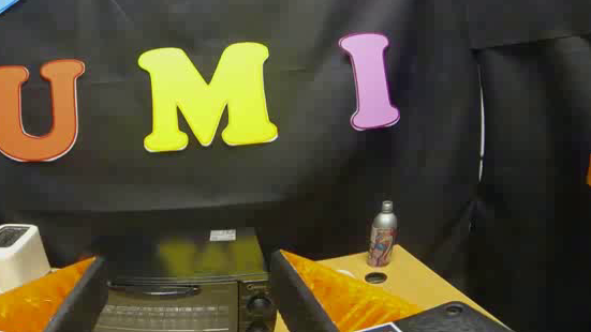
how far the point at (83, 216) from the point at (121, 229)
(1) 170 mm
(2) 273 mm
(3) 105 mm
3
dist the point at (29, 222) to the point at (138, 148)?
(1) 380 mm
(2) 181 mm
1
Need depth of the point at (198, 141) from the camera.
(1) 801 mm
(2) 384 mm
1
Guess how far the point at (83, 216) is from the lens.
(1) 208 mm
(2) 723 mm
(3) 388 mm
2
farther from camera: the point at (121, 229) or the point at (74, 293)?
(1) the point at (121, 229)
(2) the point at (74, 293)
1
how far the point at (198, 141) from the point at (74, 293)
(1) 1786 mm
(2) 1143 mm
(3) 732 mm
3
